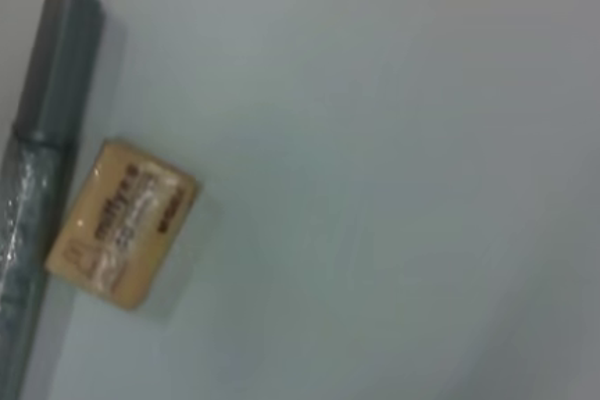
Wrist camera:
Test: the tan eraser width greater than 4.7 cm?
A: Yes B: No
B
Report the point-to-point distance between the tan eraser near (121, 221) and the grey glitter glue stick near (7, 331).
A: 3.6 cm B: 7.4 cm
A
